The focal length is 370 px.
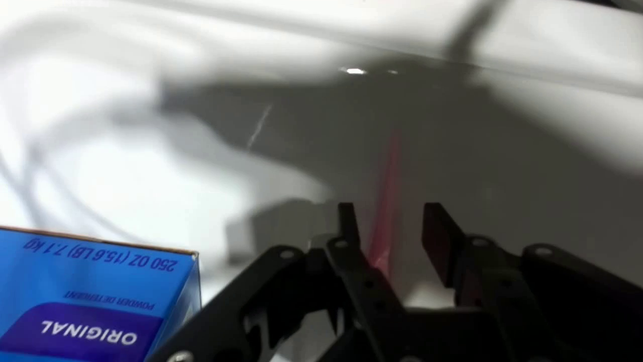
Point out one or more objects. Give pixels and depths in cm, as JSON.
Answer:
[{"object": "blue box", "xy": [95, 286], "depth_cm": 19.5}, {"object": "washing machine", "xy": [146, 170], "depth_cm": 21.2}]

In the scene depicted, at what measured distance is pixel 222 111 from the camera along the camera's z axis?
204 millimetres

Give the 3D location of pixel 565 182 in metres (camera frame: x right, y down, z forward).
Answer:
(0.132, 0.000, 0.202)

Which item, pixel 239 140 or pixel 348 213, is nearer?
pixel 348 213

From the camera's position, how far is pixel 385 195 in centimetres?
20.8

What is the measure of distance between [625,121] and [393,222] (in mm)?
131

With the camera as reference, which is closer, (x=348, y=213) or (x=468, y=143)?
(x=348, y=213)

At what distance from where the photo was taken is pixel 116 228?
0.733 feet

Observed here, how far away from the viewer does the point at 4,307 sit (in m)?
0.181

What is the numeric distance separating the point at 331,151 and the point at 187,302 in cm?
11.8

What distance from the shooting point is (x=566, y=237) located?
20.6 cm

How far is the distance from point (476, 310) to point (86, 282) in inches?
7.68

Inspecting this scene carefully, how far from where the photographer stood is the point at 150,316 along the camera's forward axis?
0.185m

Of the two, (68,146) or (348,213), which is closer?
(348,213)

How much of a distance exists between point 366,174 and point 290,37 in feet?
0.277

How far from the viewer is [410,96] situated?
0.654 ft

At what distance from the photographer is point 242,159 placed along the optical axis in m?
0.209

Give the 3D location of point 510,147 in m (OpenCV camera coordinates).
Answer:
(0.101, -0.020, 0.200)
